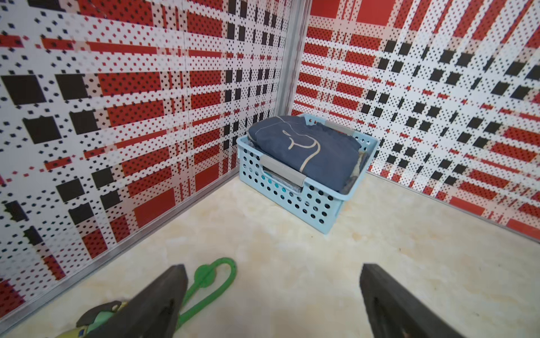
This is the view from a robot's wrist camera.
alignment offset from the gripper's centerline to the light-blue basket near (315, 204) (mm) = 67 to the right; 90 down
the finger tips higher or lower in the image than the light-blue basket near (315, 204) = lower
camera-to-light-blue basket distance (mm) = 287
